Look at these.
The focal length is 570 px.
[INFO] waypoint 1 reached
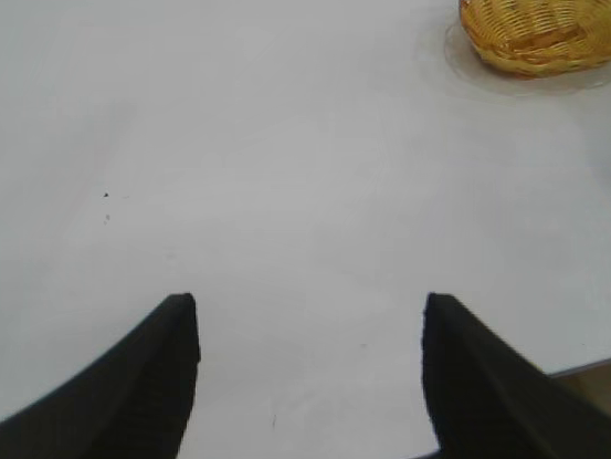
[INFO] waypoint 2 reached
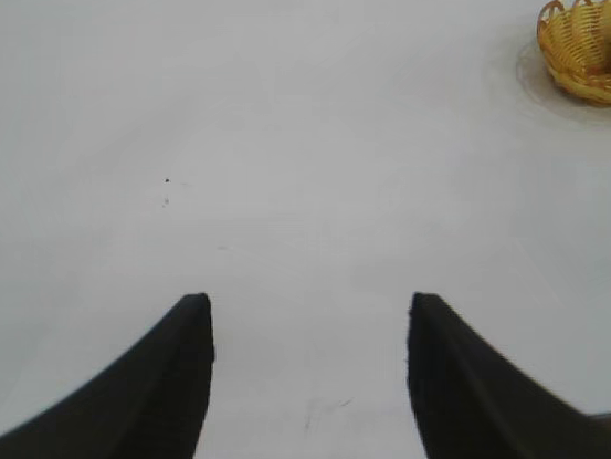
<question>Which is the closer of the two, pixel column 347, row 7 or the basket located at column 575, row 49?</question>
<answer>The basket located at column 575, row 49 is nearer.</answer>
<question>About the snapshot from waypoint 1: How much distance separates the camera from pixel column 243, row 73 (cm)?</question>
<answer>It's about 49.4 centimeters away.</answer>
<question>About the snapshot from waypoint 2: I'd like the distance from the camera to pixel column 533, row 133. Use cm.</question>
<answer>44.3 centimeters from the camera.</answer>
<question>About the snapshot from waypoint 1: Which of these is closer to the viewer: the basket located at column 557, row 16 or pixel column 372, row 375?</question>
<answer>Pixel column 372, row 375 is closer.</answer>
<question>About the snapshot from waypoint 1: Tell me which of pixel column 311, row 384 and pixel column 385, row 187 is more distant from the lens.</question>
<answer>Looks like pixel column 385, row 187.</answer>
